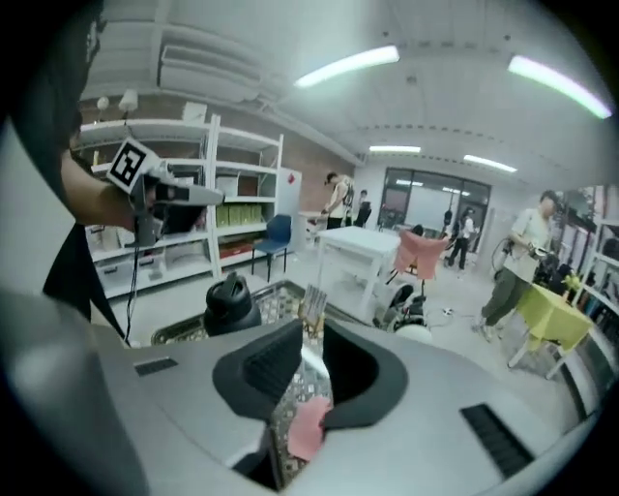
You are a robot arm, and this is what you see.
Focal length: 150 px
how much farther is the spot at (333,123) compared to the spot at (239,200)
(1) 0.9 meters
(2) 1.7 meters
1
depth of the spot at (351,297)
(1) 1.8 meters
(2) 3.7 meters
1
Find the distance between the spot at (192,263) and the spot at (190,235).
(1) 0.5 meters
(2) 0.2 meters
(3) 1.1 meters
1
